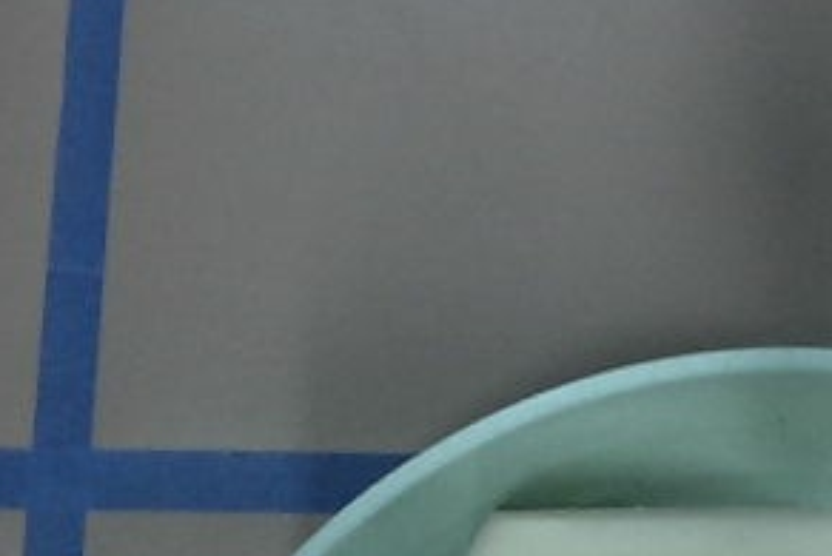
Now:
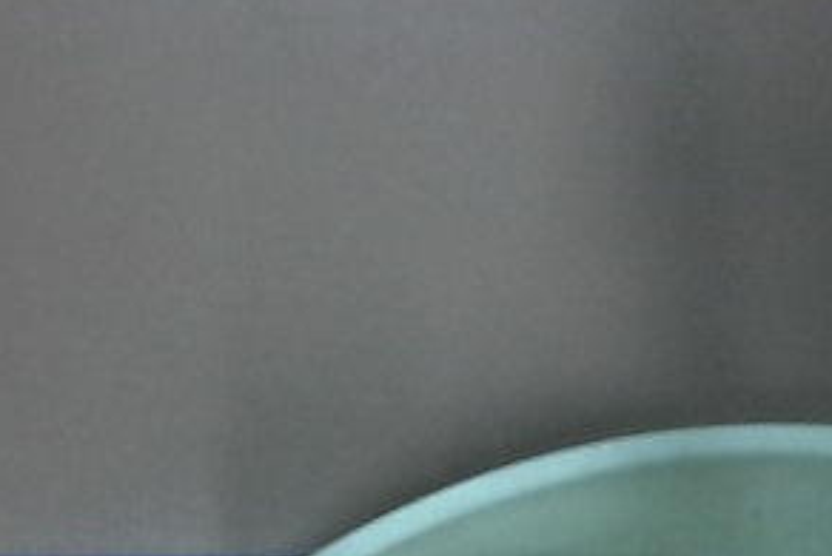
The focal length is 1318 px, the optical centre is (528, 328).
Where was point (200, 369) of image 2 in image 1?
[346, 305]
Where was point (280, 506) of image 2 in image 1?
[408, 414]
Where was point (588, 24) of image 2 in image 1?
[656, 33]
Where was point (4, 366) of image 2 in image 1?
[192, 301]
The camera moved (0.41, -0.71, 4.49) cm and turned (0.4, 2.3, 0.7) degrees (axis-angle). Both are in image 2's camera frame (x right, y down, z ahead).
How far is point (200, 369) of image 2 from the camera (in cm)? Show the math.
Match in image 1: (346, 305)
Lens distortion: small
With the camera's turn undone = (346, 305) rotated by (-0.4, -2.3, -0.7) degrees = (292, 317)
Shift in x = 292 - 200 = 92 px
Pixels from centre = 292 - 528 = -236 px
Depth = (focal length * move right - pixels from centre * move ahead) / shift = (1318 * 0.41 - (-236) * 4.49) / 92 = (540.38 - (-1059.64)) / 92 = 1600.02 / 92 = 17.4 cm
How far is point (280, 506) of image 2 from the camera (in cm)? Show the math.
Match in image 1: (408, 414)
Lens distortion: small
With the camera's turn undone = (408, 414) rotated by (-0.4, -2.3, -0.7) degrees = (355, 425)
Shift in y = 425 - 506 = -81 px
Pixels from centre = 425 - 328 = 97 px
Depth = (focal length * move down - pixels from centre * move ahead) / shift = (1318 * (-0.71) - 97 * 4.49) / (-81) = (-935.78 - 435.53) / (-81) = -1371.31 / (-81) = 16.9 cm
